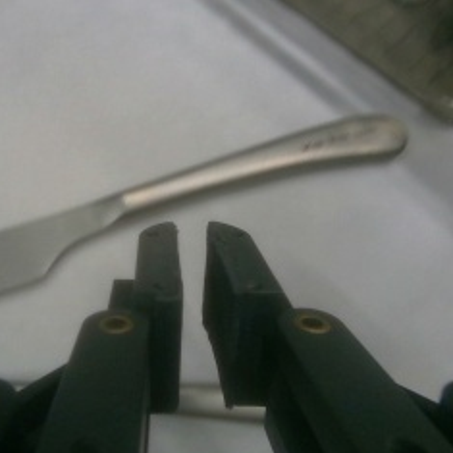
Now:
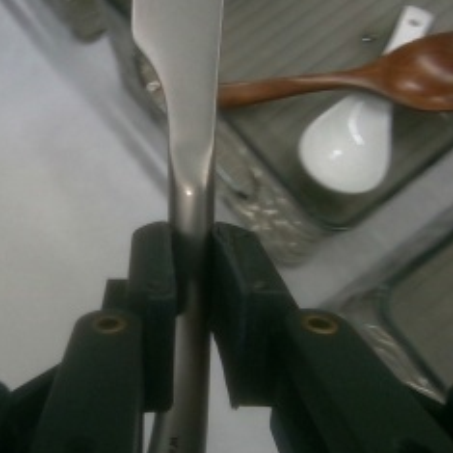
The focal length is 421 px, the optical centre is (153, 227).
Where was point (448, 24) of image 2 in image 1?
out of view
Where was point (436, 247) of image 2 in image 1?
out of view
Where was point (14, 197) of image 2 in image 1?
[66, 69]
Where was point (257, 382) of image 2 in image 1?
on the gripper
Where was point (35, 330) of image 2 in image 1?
[113, 228]
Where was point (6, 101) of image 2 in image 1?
out of view
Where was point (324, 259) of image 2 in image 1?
out of view
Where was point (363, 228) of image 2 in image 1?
out of view
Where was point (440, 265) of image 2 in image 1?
out of view
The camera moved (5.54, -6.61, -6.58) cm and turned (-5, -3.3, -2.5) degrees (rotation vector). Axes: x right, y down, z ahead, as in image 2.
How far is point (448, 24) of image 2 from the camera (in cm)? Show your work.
In image 1: out of view, so can't triangulate
Depth ≈ 24.1 cm
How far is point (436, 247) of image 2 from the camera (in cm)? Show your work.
In image 1: out of view, so can't triangulate
Depth ≈ 20.7 cm
